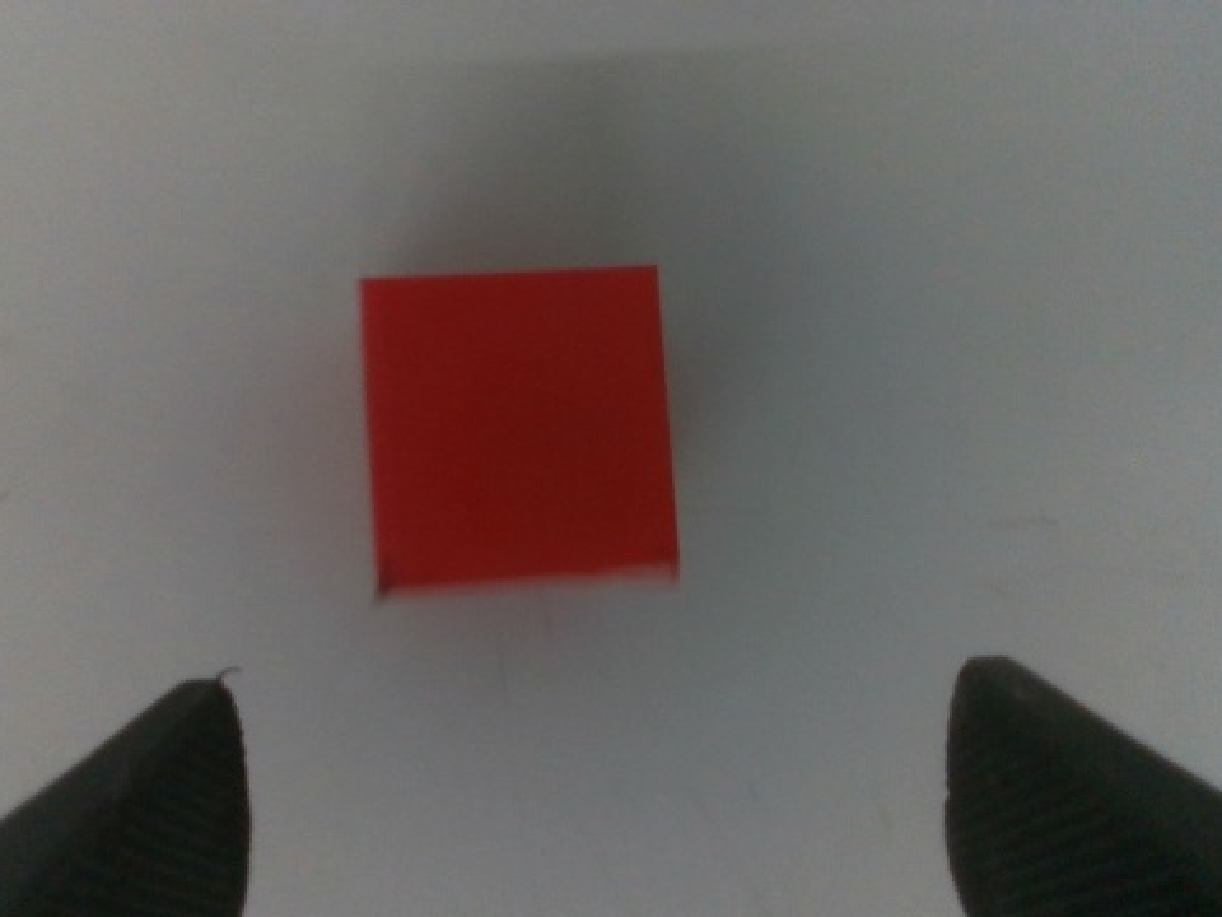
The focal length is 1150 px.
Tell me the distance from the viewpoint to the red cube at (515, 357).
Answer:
It's 7.3 inches away.
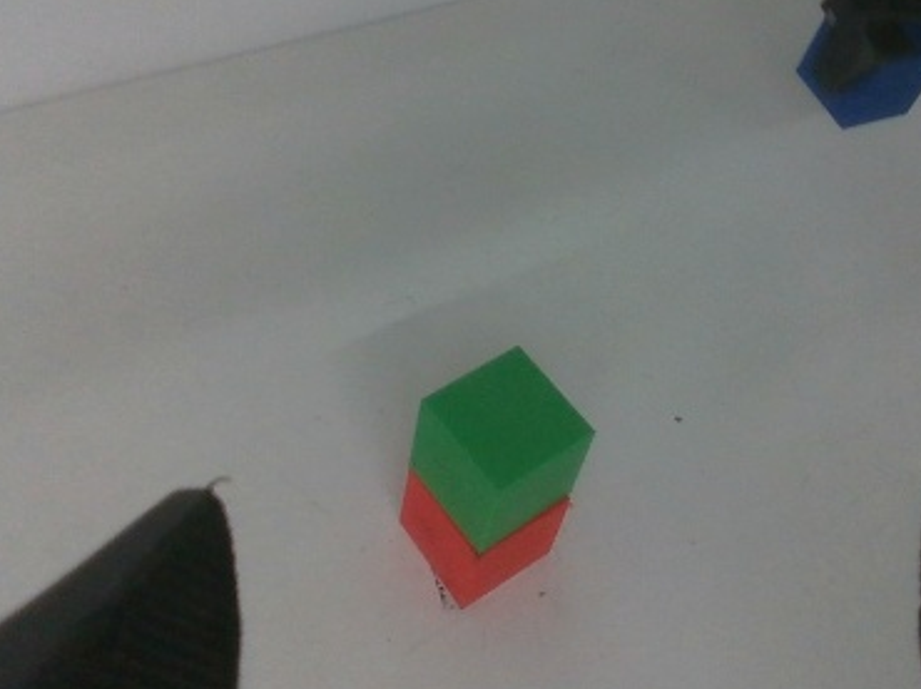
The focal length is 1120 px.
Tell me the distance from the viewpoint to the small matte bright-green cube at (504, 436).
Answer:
It's 16.9 inches away.
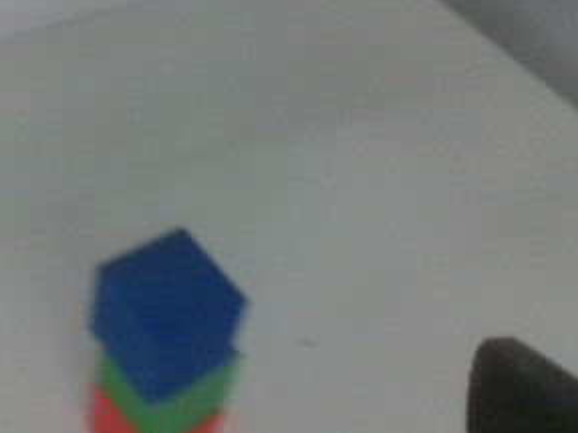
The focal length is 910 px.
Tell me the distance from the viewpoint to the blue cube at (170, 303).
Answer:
It's 16.0 inches away.
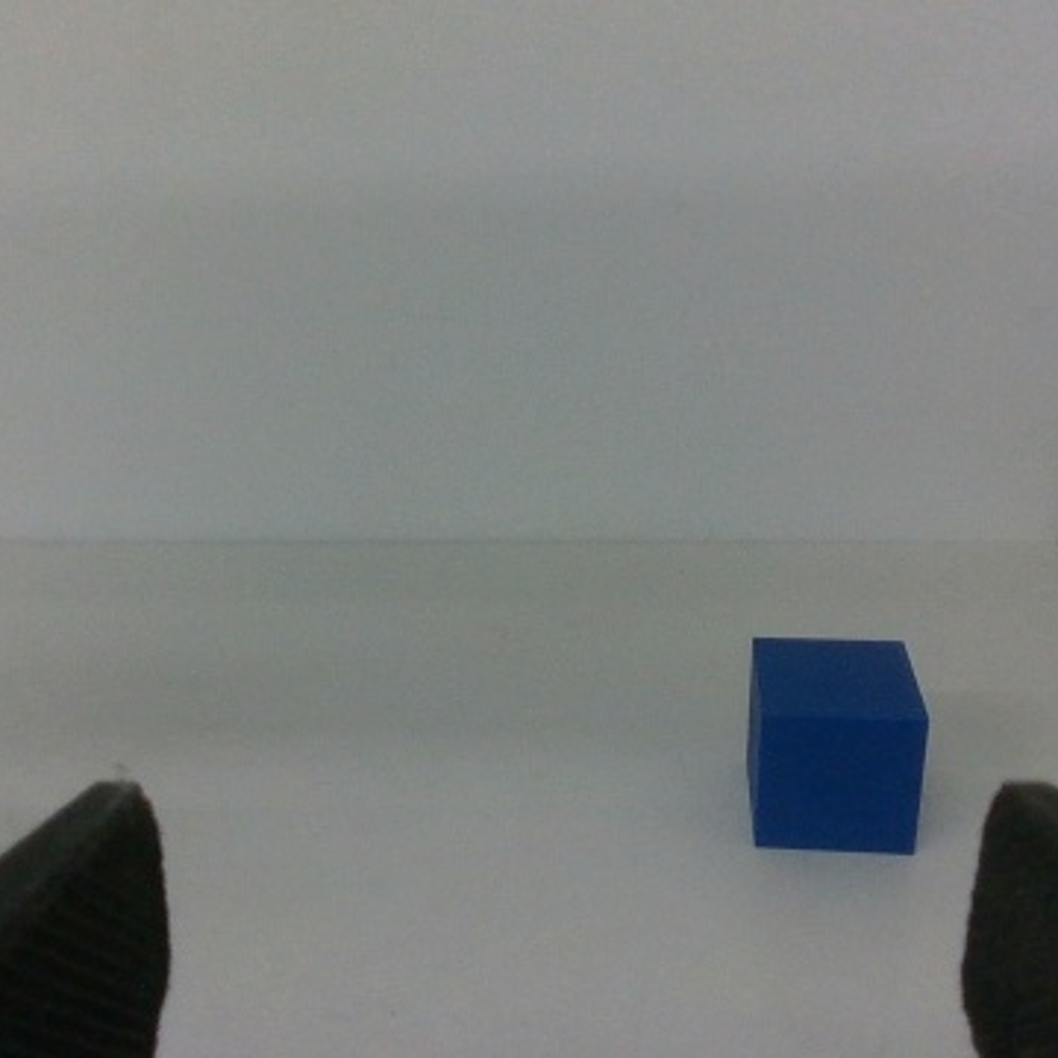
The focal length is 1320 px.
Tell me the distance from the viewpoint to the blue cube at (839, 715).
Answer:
It's 16.1 inches away.
